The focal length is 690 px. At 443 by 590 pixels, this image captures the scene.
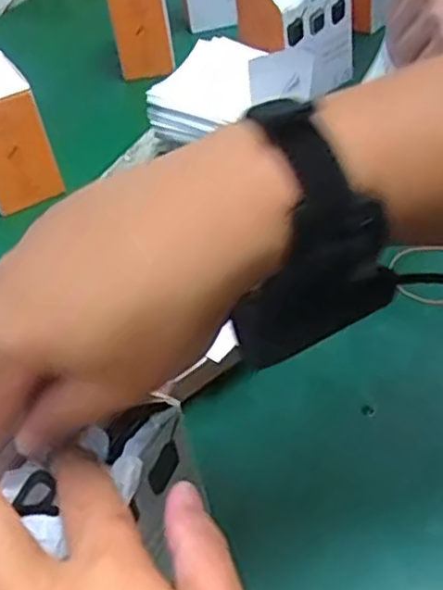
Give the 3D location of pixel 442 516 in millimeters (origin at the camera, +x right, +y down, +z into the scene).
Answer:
(125, 124, 393)

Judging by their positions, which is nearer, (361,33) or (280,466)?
(280,466)

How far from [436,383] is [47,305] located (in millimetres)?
306

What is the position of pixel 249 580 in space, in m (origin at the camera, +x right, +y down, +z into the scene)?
(0.015, 0.146, 0.372)

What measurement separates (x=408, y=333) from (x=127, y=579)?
0.309m

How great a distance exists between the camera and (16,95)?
57.9 cm

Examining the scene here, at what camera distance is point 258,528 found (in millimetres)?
395

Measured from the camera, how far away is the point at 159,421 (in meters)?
0.319

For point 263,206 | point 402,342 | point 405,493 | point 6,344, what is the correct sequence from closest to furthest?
point 263,206
point 6,344
point 405,493
point 402,342

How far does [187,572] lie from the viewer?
0.876ft

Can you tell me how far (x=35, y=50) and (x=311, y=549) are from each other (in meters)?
0.837

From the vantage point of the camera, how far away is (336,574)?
14.75 inches

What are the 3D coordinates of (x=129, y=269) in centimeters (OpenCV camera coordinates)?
(-3.1, -0.9, 23.6)

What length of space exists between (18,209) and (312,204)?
1.555 ft

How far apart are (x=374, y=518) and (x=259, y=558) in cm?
6.9

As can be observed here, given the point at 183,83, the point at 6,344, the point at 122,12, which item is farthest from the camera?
the point at 122,12

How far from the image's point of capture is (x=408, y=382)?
0.463 meters

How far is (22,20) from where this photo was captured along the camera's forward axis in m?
0.993

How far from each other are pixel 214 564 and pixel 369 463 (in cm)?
17.5

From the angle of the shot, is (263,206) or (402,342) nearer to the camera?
(263,206)

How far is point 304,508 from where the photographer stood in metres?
0.402

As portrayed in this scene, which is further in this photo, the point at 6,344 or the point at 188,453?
the point at 188,453

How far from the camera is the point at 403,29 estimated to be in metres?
0.481
